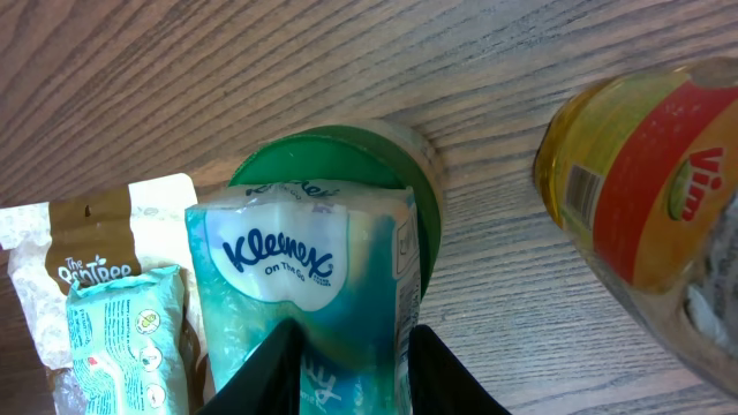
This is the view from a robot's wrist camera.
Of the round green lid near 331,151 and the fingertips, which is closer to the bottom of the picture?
the fingertips
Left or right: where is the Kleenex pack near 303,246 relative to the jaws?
left
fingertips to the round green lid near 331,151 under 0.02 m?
no
